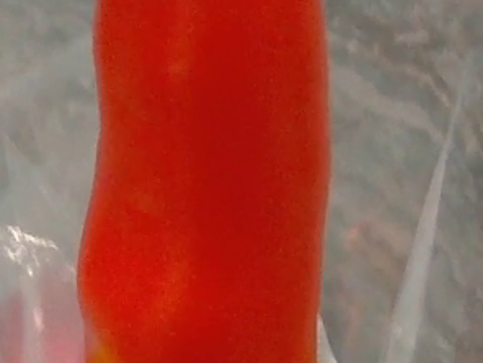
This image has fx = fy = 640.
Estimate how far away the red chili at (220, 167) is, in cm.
7.2
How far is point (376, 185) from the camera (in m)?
0.28
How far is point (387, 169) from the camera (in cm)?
28.3
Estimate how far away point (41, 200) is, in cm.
38.5
